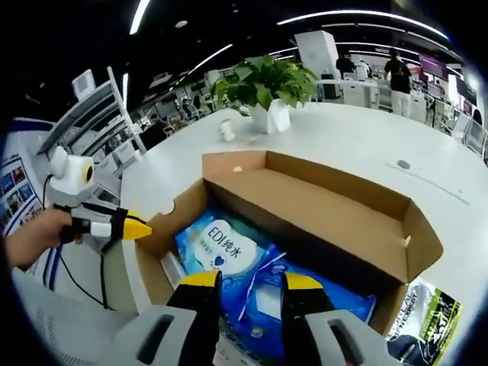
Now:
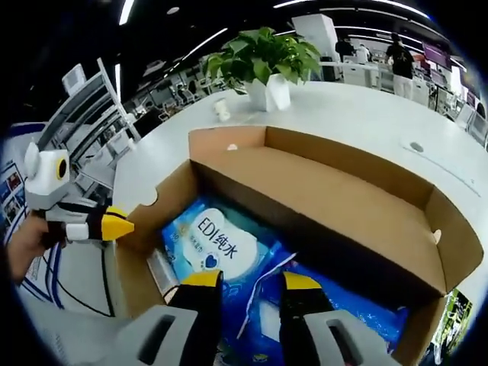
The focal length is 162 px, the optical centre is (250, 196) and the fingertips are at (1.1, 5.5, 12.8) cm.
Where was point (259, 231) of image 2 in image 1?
[258, 237]
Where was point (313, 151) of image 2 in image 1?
[306, 173]
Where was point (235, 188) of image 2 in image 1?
[240, 203]
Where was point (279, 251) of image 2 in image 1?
[273, 251]
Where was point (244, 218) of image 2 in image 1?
[247, 227]
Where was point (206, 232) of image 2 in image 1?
[215, 238]
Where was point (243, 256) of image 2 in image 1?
[245, 256]
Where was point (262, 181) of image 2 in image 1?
[262, 199]
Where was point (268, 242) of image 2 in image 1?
[265, 246]
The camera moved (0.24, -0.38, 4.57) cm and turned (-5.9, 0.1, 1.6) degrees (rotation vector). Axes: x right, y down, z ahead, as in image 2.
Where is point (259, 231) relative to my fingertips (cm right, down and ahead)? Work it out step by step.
Match in image 1: (258, 237)
Lens distortion: too large to triangulate
Estimated depth ≈ 15.5 cm
Right of the camera = (x - centre x) * depth / focal length = (259 - 250) * 15.5 / 162 = 0.9 cm
Down from the camera = (y - centre y) * depth / focal length = (231 - 196) * 15.5 / 162 = 3.3 cm
Offset = (right, down, depth) - fingertips = (0.9, 3.3, 15.5) - (1.1, 5.5, 12.8) = (-0.2, -2.2, 2.7) cm
Between the fingers? no
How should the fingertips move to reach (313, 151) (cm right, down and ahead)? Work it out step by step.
Match in image 1: (306, 173)
Lens distortion: small
Without the rotation = (306, 173) rotated by (5.9, -0.1, -1.6) degrees = (306, 154)
Parallax in x = 306 - 313 = -7 px, too small to triangulate
Estimated depth ≈ 22.9 cm
Right of the camera ≈ 9.7 cm
Down from the camera ≈ -7.0 cm
Offset = (right, down, depth) - fingertips = (9.7, -7.0, 22.9) - (1.1, 5.5, 12.8) = (8.6, -12.5, 10.1) cm
Between the fingers? no
